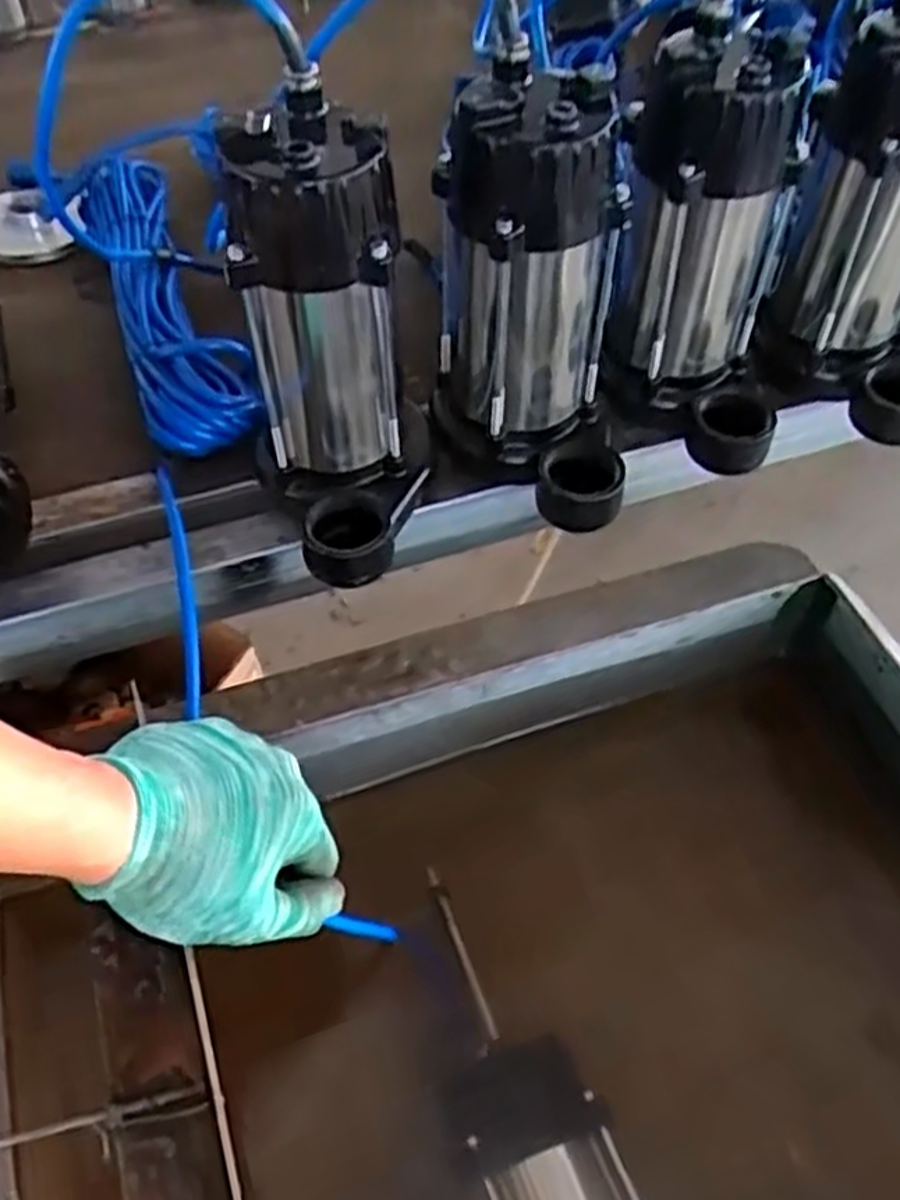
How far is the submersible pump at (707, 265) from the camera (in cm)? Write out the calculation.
Endpoints: (757, 20), (704, 469)
Physical size ≈ 28.6 cm
Size in the image = √((757 − 704)² + (469 − 20)²) = 452 px
Focal length ≈ 960 px
Depth = focal length × physical size ÷ size in the image = 960 × 28.6 ÷ 452 = 60.7 cm
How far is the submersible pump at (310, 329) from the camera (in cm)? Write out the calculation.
Endpoints: (290, 78), (359, 587)
Physical size ≈ 29.6 cm
Size in the image = √((359 − 290)² + (587 − 78)²) = 514 px
Depth = focal length × physical size ÷ size in the image = 960 × 29.6 ÷ 514 = 55.3 cm
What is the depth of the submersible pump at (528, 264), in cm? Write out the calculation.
Endpoints: (547, 72), (547, 520)
Physical size ≈ 27.1 cm
Size in the image = 520 − 72 = 448 px
Depth = focal length × physical size ÷ size in the image = 960 × 27.1 ÷ 448 = 58.1 cm
